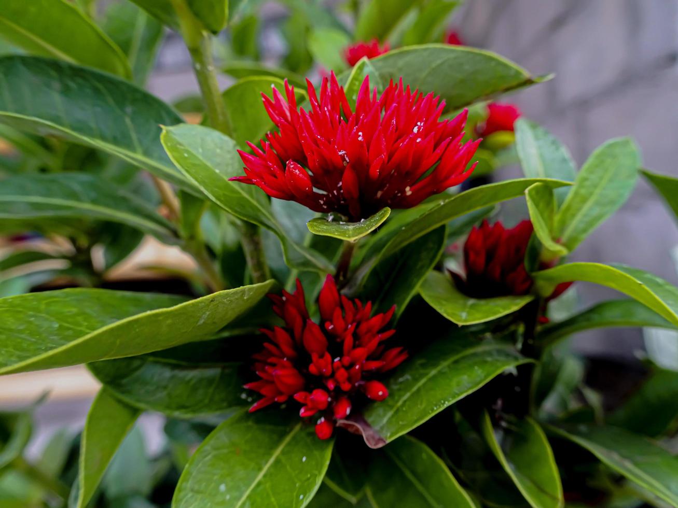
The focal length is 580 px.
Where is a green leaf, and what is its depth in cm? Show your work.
Position in the image: (443, 214)
Opposite edges: (362, 257), (565, 182)
Span in pixels = sqrt((565 - 362)^2 + (257 - 182)^2) = 216 px
True span ≈ 6.3 cm
Depth = focal length * true span / span in pixels = 580 * 6.3 / 216 = 16.9 cm
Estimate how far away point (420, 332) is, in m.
0.199
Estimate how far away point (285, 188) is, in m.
0.153
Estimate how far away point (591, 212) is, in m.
0.205
